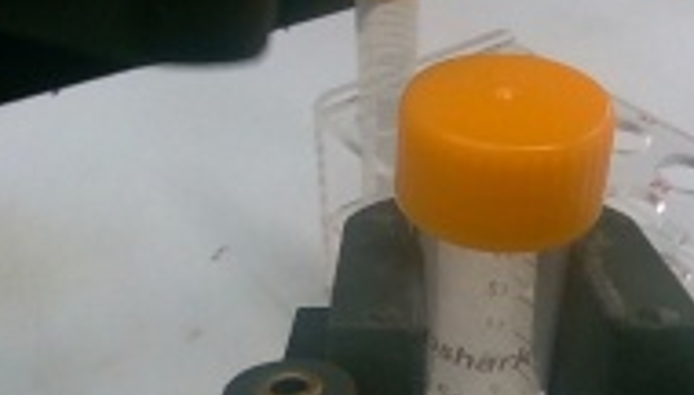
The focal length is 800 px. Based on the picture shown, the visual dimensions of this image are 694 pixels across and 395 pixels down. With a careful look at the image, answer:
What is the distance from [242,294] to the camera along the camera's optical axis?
277 millimetres

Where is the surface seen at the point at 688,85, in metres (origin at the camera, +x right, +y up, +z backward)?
(0.169, 0.055, -0.384)

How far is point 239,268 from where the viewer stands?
288 millimetres

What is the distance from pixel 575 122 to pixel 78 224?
270mm

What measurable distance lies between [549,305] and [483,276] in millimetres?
10

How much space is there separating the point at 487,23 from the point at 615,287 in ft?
1.263

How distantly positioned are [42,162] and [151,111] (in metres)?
0.055

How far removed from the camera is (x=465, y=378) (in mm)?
86

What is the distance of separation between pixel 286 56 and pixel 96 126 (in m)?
0.102

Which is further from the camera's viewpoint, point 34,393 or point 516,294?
point 34,393

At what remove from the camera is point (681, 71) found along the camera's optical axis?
0.395 m

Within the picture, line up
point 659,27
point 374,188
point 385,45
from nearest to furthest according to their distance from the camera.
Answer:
point 385,45 < point 374,188 < point 659,27

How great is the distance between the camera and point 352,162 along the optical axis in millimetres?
237

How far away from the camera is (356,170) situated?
237 millimetres

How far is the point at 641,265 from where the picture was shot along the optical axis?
82mm

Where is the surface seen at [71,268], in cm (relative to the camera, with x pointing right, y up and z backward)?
(-9.7, -2.6, -29.1)

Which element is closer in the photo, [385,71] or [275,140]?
[385,71]

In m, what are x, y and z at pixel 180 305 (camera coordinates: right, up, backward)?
(-0.056, -0.037, -0.274)

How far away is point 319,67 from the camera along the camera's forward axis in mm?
407

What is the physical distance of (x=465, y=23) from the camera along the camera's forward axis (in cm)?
44.5

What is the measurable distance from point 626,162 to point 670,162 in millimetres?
13

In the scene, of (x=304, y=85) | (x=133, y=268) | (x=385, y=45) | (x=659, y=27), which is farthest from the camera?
(x=659, y=27)

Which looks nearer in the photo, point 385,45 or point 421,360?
point 421,360
